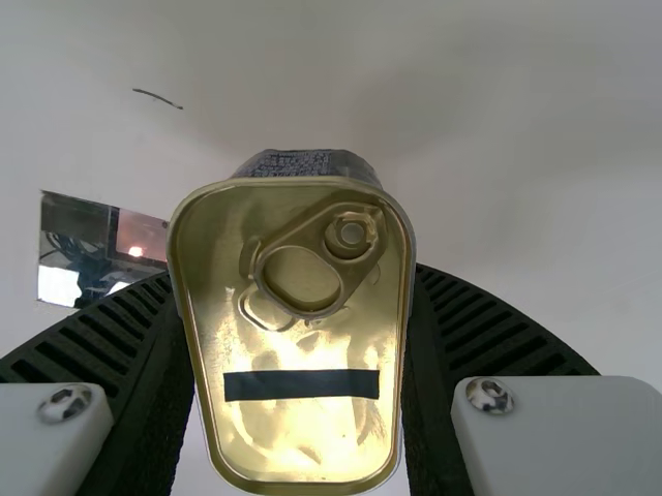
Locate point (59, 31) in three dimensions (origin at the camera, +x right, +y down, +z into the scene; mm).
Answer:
(-123, -97, 181)

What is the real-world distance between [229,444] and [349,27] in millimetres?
168

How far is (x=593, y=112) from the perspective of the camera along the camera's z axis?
183 millimetres

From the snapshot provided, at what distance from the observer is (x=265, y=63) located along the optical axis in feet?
0.598

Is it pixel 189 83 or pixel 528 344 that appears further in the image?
pixel 189 83

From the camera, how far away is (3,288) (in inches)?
8.56

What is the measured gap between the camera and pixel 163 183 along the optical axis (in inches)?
7.85

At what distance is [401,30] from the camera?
17.7 cm

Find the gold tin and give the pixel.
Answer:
[310,345]

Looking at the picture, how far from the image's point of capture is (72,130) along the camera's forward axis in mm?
194

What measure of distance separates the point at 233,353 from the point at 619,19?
0.206 metres

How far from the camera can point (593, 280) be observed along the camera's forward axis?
8.09 inches

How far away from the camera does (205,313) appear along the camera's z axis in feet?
0.311

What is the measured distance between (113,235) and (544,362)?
0.668ft

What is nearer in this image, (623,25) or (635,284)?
(623,25)

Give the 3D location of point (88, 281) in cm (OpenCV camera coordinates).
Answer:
(-13.0, 1.8, 21.5)

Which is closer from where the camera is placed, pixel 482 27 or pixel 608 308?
pixel 482 27
